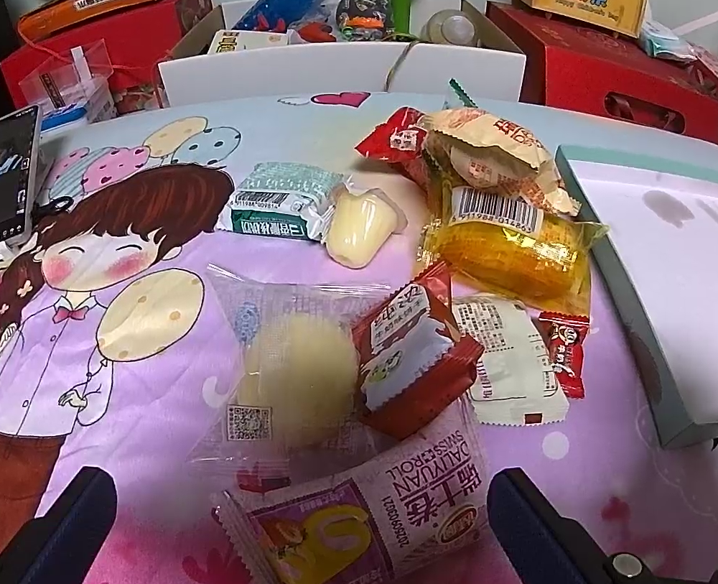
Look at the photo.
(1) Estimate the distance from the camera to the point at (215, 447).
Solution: That's 185 millimeters.
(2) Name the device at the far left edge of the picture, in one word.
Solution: Phone
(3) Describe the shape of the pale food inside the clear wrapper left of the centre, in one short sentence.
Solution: It is round.
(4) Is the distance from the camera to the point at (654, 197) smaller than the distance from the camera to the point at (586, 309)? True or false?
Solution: False.
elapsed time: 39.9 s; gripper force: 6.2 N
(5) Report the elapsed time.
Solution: 39.9 s
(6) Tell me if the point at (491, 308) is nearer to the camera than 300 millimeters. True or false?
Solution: True.
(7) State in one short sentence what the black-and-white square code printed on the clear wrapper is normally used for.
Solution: It is normally scanned to bring up information or a link.
